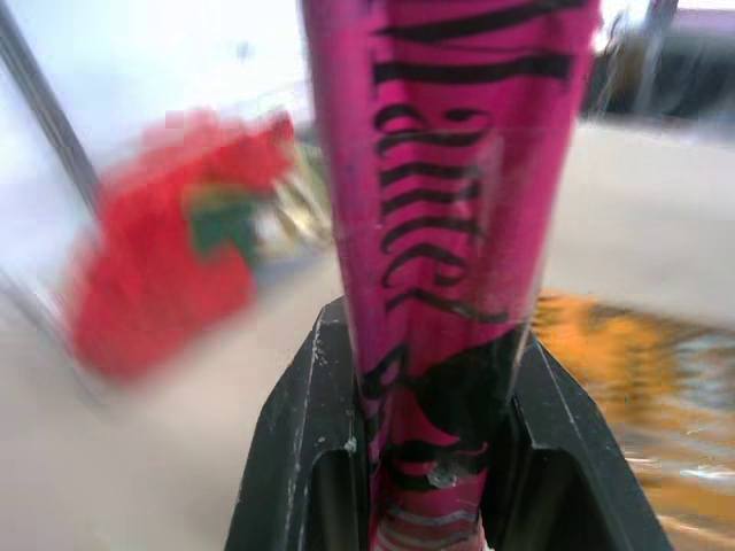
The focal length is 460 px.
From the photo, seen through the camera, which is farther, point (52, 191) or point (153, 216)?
point (52, 191)

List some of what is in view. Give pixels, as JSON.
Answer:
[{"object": "book", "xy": [448, 172]}]

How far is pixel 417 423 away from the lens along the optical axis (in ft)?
0.197

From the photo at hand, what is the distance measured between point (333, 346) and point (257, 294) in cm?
34.1

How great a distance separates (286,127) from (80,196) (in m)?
0.238

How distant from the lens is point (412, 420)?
60mm

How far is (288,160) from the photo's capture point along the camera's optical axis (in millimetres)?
387

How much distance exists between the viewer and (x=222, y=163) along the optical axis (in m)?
0.336

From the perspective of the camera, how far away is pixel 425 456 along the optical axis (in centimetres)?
6.1

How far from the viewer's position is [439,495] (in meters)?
0.064

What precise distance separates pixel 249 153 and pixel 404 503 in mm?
329

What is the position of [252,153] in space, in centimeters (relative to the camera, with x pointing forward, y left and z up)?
(35.5, 9.0, 9.6)

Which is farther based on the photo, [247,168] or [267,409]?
[247,168]

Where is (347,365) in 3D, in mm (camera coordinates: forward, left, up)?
(66, 3, -13)

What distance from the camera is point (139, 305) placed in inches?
12.40

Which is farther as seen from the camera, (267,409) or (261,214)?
(261,214)

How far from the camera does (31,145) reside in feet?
1.364

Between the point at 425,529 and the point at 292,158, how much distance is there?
35.9cm
